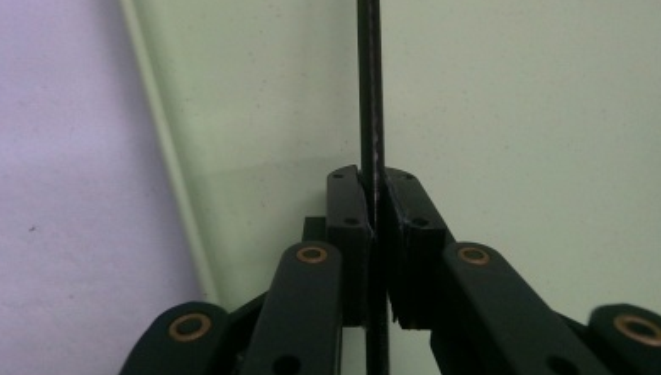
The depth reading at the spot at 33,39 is 10 cm.
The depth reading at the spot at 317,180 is 11 cm.
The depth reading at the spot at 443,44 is 14 cm.
